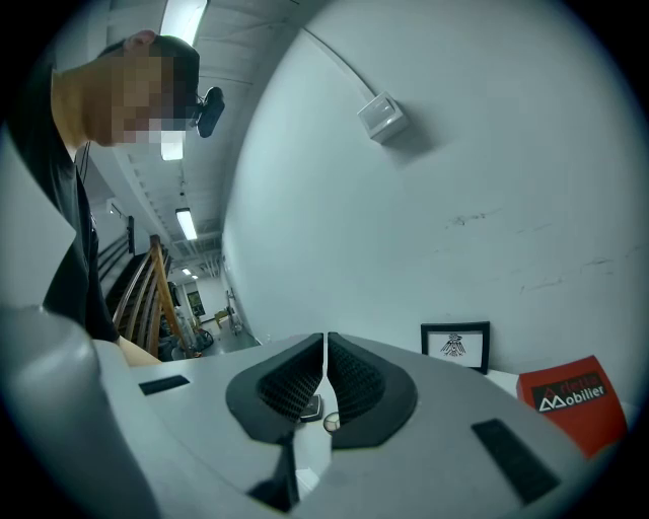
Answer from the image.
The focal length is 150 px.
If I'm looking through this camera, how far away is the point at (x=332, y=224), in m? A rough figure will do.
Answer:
About 0.48 m
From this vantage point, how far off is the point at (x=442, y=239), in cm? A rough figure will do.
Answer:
About 26 cm
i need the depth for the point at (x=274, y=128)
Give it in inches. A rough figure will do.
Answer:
About 24 in
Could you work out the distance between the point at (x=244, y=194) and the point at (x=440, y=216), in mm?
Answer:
About 1304 mm
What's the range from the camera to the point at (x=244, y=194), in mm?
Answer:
About 1109 mm
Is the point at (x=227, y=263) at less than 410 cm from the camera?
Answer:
Yes
